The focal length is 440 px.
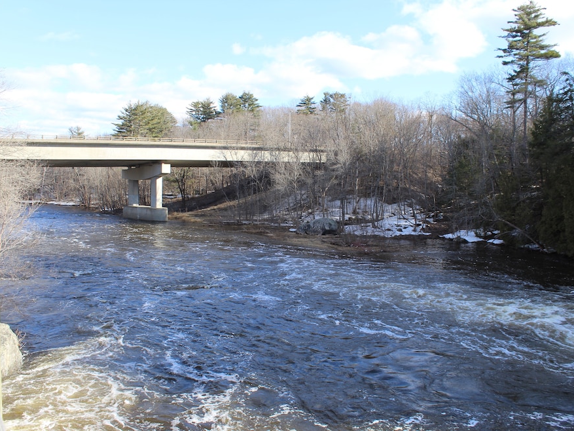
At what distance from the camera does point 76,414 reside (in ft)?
27.0

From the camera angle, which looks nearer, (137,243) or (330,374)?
(330,374)

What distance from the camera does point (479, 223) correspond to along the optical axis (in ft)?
108

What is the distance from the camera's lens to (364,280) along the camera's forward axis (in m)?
19.0

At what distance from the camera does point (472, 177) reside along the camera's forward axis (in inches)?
1355

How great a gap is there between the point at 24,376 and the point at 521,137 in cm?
3388

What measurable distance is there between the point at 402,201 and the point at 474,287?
93.0 ft

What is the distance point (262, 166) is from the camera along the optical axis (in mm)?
46743

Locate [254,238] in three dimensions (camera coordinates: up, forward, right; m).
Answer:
(-1.74, 34.33, -2.51)

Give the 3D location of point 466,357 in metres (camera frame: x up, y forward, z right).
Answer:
(-3.48, 10.85, 4.43)

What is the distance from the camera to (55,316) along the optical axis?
13871mm

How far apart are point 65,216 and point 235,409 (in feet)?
165

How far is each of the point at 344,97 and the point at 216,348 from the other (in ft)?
238

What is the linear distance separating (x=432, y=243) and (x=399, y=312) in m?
18.1

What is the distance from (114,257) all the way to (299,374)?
58.2 ft

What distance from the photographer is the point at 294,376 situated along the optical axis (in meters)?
9.96

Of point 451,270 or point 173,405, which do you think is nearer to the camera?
point 173,405

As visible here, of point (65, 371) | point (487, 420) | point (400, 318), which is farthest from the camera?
point (400, 318)

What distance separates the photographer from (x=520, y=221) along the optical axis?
92.0ft

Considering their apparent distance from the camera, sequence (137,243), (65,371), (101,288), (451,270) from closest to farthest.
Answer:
(65,371)
(101,288)
(451,270)
(137,243)

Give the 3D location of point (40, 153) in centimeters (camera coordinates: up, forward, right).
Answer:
(570, 4140, -2273)

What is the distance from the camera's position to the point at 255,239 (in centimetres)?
3355

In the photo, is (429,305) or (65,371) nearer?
(65,371)
